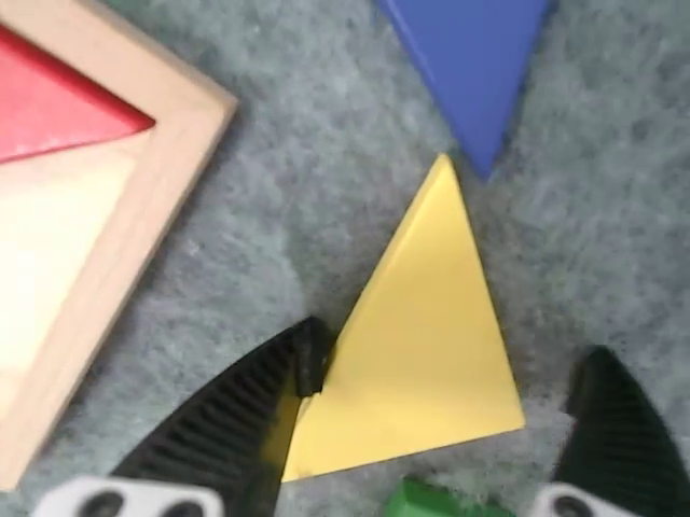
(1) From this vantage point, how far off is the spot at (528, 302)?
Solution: 11.8 cm or so.
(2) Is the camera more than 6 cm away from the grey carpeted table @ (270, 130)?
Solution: yes
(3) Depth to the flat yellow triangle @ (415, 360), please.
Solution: Somewhere near 11.1 cm.
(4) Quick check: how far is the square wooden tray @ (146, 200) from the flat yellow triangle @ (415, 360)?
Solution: Looks like 6.7 cm.
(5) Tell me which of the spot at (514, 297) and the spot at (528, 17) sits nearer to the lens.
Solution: That would be the spot at (528, 17).
